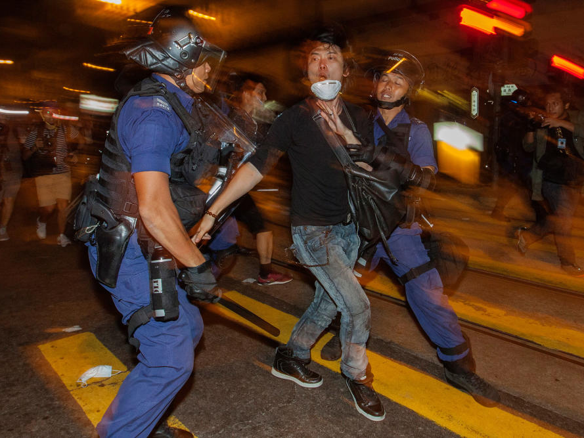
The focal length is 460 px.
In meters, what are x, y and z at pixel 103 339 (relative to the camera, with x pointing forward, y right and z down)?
(3.85, -1.57, 1.00)

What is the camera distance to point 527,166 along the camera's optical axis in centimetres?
613

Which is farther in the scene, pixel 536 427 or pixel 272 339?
pixel 272 339

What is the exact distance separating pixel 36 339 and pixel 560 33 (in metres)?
14.5

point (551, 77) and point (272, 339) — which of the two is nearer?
point (272, 339)

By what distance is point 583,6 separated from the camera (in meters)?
12.2

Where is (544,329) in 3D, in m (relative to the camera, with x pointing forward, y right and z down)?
(4.08, 2.22, 0.97)

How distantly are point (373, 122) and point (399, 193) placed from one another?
0.60 m

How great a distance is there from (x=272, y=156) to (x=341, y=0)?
14.3m

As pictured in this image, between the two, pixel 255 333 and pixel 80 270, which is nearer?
pixel 255 333

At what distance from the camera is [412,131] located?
2959mm

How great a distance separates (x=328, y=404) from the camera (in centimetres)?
293

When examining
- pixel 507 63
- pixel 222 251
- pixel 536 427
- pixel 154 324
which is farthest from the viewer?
pixel 507 63

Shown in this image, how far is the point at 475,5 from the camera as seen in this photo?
35.0 feet

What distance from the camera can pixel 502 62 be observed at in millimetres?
11259

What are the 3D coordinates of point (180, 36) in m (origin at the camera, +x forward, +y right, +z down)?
(2.09, -0.50, -0.82)

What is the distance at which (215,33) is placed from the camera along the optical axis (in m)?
16.3

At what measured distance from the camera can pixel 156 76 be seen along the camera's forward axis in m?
2.17

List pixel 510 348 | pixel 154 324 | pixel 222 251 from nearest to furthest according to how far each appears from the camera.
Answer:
1. pixel 154 324
2. pixel 510 348
3. pixel 222 251

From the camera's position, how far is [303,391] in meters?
3.07

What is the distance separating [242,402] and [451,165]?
45.6 feet

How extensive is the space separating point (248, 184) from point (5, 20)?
83.7 ft

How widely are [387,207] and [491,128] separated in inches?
501
